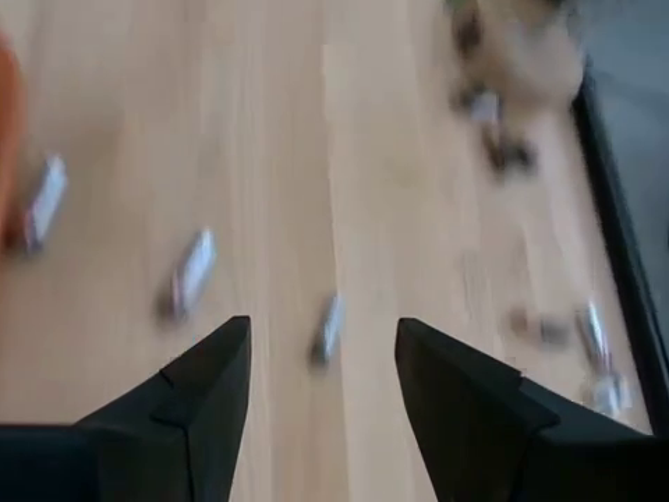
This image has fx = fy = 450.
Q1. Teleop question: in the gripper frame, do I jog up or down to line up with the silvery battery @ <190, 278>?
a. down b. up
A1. a

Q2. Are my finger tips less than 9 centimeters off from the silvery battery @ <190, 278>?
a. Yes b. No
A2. b

